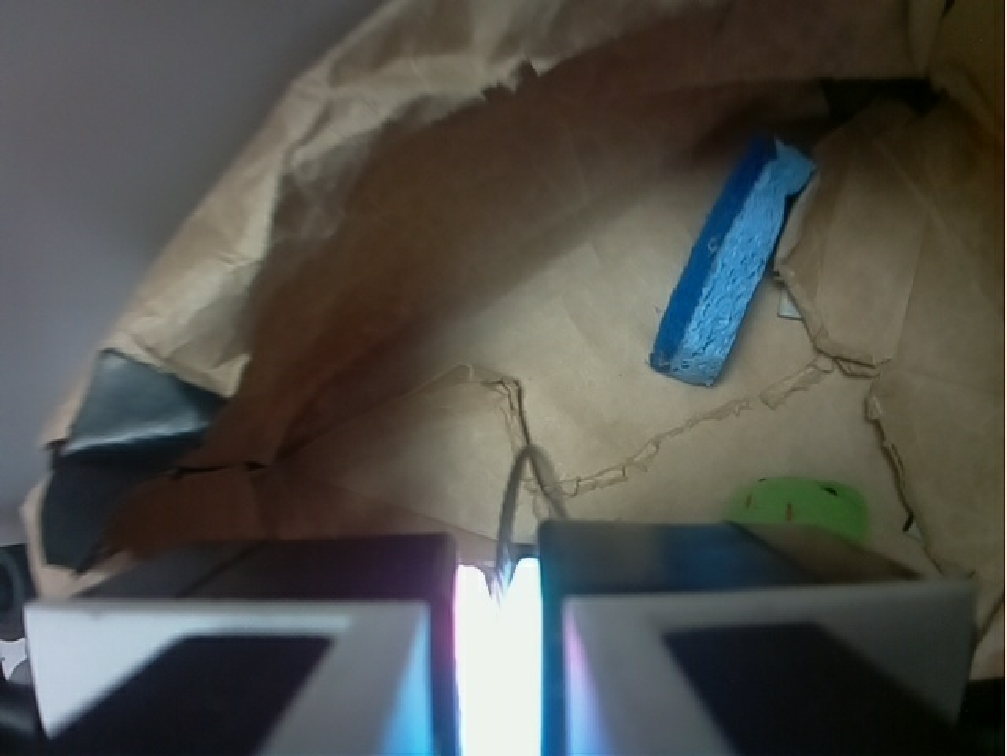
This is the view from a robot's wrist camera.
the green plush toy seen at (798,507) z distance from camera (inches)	6.3
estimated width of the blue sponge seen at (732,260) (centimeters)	2.2
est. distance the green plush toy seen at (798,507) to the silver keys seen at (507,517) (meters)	0.093
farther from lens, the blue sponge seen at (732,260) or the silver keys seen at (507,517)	silver keys
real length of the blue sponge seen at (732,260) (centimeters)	7.5
